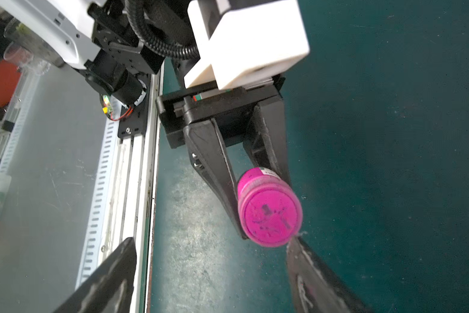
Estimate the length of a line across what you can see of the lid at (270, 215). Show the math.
Physical size ≈ 3.2 cm
Opposite edges: (245, 232), (296, 198)
Size in the image = sqrt((296 - 245)^2 + (232 - 198)^2) = 61 px
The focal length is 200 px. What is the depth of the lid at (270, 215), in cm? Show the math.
Distance from the camera = focal length * physical size / size in the image = 200 * 3.2 / 61 = 10.5 cm
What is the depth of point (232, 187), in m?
0.137
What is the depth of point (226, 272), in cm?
29.6
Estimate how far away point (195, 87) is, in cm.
14.4
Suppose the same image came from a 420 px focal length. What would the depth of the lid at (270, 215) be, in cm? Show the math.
Distance from the camera = focal length * physical size / size in the image = 420 * 3.2 / 61 = 22.0 cm
